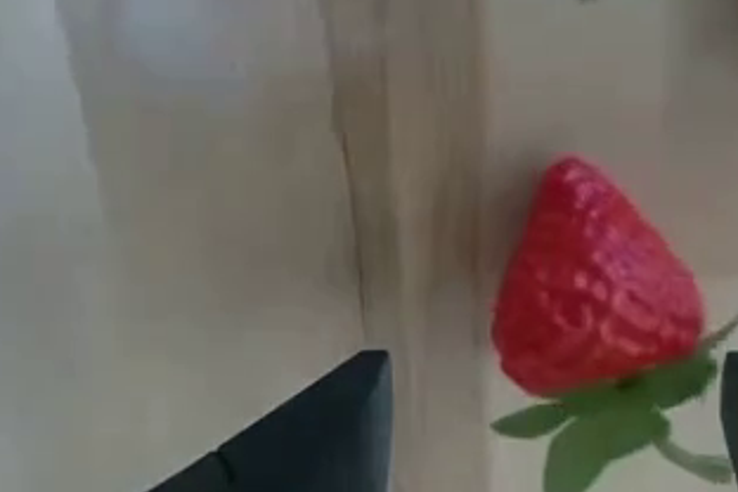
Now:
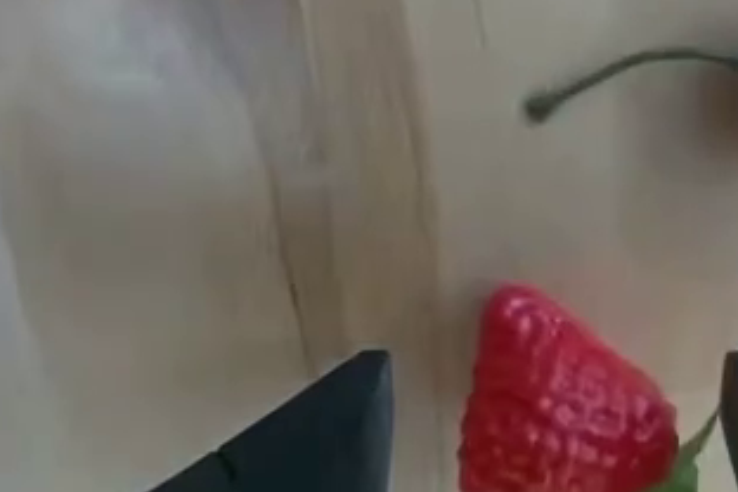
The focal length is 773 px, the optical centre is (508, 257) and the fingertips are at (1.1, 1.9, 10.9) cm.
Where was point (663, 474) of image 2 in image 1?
[686, 351]
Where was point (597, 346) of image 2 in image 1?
[641, 222]
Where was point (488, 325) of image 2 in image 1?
[544, 186]
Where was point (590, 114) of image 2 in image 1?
out of view
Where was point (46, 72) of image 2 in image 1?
out of view
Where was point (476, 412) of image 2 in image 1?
[521, 268]
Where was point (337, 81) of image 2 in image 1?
out of view
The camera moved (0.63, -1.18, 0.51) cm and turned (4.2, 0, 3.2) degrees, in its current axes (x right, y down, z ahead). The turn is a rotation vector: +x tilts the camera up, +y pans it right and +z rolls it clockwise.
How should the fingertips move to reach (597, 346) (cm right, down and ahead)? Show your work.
In image 1: (641, 222)
Lens distortion: small
Without the rotation = (641, 222) rotated by (-4.2, 0, -3.2) degrees = (640, 271)
Disparity in y = 271 - 346 = -75 px
Pixels from centre = 271 - 257 = 14 px
Depth = (focal length * move down - pixels from centre * move ahead) / disparity = (773 * (-1.18) - 14 * 0.51) / (-75) = (-912.14 - 7.14) / (-75) = -919.28 / (-75) = 12.3 cm
Right of the camera = (x - centre x) * depth / focal length = (597 - 508) * 12.3 / 773 = 1.4 cm
Down from the camera = (y - centre y) * depth / focal length = (346 - 257) * 12.3 / 773 = 1.4 cm
Offset = (right, down, depth) - fingertips = (1.4, 1.4, 12.3) - (1.1, 1.9, 10.9) = (0.3, -0.5, 1.4) cm
Would the fingertips close on that exact spot? maybe
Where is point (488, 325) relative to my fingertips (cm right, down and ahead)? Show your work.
In image 1: (544, 186)
Lens distortion: small
Without the rotation = (544, 186) rotated by (-4.2, 0, -3.2) degrees = (541, 241)
Disparity in y = 241 - 325 = -84 px
Pixels from centre = 241 - 257 = -16 px
Depth = (focal length * move down - pixels from centre * move ahead) / disparity = (773 * (-1.18) - (-16) * 0.51) / (-84) = (-912.14 - (-8.16)) / (-84) = -903.98 / (-84) = 10.8 cm
Right of the camera = (x - centre x) * depth / focal length = (488 - 508) * 10.8 / 773 = -0.3 cm
Down from the camera = (y - centre y) * depth / focal length = (325 - 257) * 10.8 / 773 = 1.0 cm
Offset = (right, down, depth) - fingertips = (-0.3, 1.0, 10.8) - (1.1, 1.9, 10.9) = (-1.4, -0.9, -0.1) cm
Would the fingertips close on that exact spot? yes
